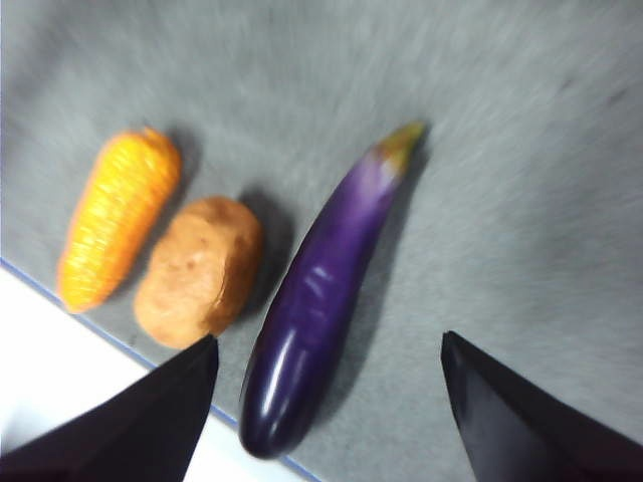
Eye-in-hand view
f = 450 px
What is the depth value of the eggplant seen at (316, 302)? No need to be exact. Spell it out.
nine inches
